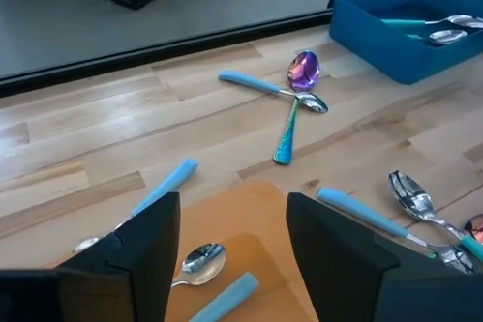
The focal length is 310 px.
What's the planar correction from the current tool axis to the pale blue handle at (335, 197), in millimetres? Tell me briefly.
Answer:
It's 120 millimetres right and 98 millimetres down.
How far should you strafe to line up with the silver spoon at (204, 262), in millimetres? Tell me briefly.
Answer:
Estimate: 12 millimetres left.
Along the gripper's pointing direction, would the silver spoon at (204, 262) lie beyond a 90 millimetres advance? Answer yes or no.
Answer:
Yes
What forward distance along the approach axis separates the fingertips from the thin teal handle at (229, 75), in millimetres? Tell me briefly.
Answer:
About 357 millimetres, forward only.
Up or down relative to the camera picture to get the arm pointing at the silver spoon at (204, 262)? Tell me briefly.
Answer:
Move the hand down.
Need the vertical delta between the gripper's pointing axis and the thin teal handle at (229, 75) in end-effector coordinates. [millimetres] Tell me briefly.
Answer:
3 millimetres up in the wrist view.
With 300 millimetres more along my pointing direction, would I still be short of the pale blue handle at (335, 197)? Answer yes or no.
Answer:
No
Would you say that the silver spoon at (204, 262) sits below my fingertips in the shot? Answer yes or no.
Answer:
Yes.
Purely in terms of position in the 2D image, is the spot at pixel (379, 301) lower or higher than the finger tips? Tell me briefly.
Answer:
In the 2D image, the spot at pixel (379, 301) appears lower than the finger tips.
